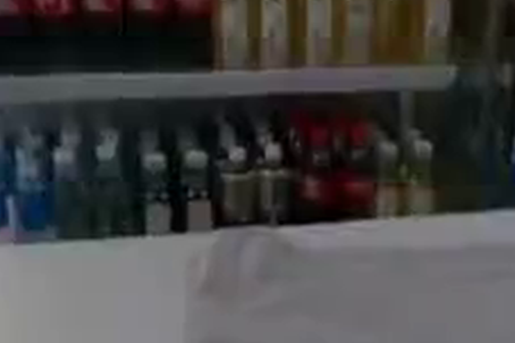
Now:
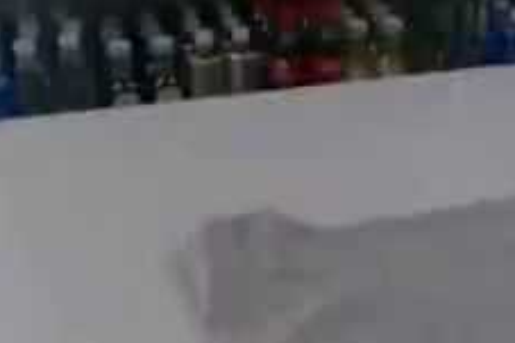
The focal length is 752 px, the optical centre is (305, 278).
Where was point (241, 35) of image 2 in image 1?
[273, 152]
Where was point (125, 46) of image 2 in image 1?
[160, 159]
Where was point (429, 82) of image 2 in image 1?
[434, 224]
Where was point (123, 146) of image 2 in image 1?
[119, 278]
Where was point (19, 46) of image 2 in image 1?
[59, 155]
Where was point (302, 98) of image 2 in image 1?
[304, 236]
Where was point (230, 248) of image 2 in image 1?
out of view
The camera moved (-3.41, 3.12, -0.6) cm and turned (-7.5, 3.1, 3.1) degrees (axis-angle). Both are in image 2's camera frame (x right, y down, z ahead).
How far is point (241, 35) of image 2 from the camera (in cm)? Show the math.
In image 1: (273, 152)
Lens distortion: small
Without the rotation = (273, 152) rotated by (7.5, -3.1, -3.1) degrees = (221, 50)
Parallax in x = 221 - 241 = -20 px
Pixels from centre = 221 - 305 = -84 px
Depth = (focal length * move right - pixels from centre * move ahead) / parallax = (752 * (-3.41) - (-84) * (-0.6)) / (-20) = (-2564.32 - 50.4) / (-20) = -2614.72 / (-20) = 130.7 cm
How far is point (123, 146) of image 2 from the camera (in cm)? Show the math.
In image 1: (119, 278)
Lens distortion: small
Without the rotation = (119, 278) rotated by (7.5, -3.1, -3.1) degrees = (71, 190)
Parallax in x = 71 - 123 = -52 px
Pixels from centre = 71 - 305 = -234 px
Depth = (focal length * move right - pixels from centre * move ahead) / parallax = (752 * (-3.41) - (-234) * (-0.6)) / (-52) = (-2564.32 - 140.4) / (-52) = -2704.72 / (-52) = 52.0 cm
